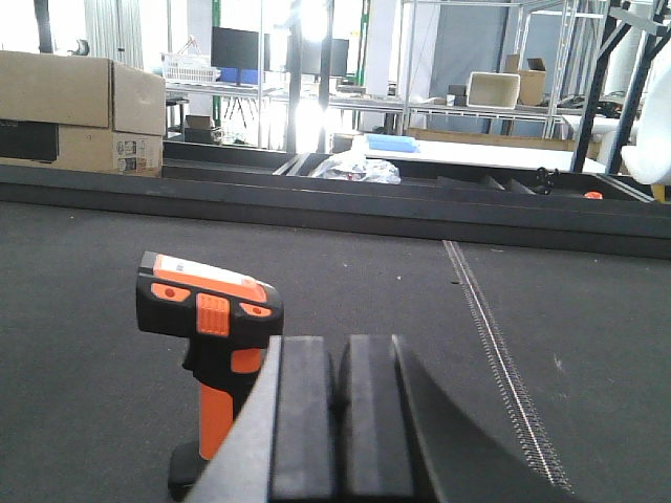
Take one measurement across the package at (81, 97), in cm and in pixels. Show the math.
Actual size ≈ 22.3 cm
Opposite edges: (76, 170), (84, 56)
Size in the image = √((84 - 76)² + (170 - 56)²) = 114 px
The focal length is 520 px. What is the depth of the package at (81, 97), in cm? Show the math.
Distance = focal length × actual size / size in the image = 520 × 22.3 / 114 = 101.7 cm
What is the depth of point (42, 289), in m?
0.718
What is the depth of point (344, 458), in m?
0.081
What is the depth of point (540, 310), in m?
0.746
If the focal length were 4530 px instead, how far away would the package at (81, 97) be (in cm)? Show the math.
Distance = focal length × actual size / size in the image = 4530 × 22.3 / 114 = 886.1 cm
